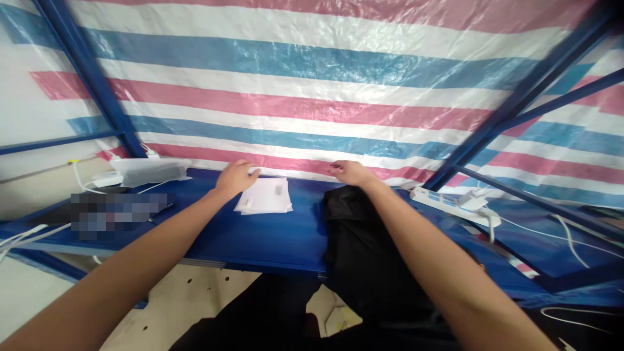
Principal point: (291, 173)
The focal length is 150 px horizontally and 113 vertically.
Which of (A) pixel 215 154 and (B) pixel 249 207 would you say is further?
(A) pixel 215 154

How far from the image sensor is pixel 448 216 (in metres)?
0.527

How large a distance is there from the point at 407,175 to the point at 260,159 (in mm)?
601

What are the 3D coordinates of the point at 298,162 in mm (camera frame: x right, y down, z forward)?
(29, -60, 612)

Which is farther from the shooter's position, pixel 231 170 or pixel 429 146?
pixel 429 146

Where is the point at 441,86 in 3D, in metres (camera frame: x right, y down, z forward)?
(0.397, -0.307, 0.407)

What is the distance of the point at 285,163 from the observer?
61.9 cm

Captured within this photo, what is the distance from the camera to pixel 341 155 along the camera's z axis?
1.868ft

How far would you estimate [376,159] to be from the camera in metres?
0.545

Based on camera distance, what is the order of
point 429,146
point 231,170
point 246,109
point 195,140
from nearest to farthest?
point 231,170 → point 246,109 → point 429,146 → point 195,140

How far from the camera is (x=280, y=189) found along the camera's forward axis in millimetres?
515

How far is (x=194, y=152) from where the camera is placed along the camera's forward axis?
0.637m

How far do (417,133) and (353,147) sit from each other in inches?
7.23

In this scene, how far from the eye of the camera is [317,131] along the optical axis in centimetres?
51.0

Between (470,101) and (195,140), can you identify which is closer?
(470,101)

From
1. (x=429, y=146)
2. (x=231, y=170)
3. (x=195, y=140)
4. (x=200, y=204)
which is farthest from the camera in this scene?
(x=195, y=140)

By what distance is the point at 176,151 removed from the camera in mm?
647

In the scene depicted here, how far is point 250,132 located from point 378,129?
0.427 m

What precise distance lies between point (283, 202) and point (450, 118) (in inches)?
22.54

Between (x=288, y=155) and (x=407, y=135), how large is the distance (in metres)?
0.393

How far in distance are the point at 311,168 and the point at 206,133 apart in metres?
0.429

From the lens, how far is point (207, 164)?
2.095 ft

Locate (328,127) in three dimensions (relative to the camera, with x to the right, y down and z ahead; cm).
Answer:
(11.9, -20.2, 50.2)
